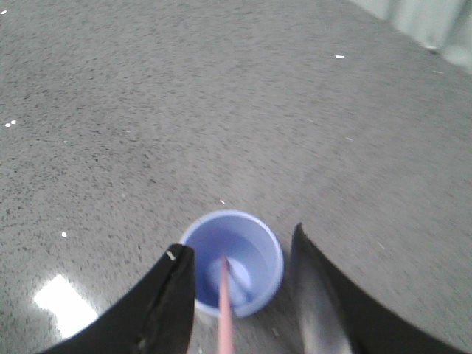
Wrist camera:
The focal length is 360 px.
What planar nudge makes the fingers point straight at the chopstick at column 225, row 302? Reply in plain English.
Correction is 0.4 in to the left and 3.5 in down.
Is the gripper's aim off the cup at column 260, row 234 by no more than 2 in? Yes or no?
no
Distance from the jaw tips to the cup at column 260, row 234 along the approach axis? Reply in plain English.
Roughly 6.0 in ahead of the tips.
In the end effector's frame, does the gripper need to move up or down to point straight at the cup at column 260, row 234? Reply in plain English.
In the tool frame, pointing straight at the cup at column 260, row 234 requires the gripper to move down.
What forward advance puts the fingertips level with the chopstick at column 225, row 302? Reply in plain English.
Around 3.4 in to go.
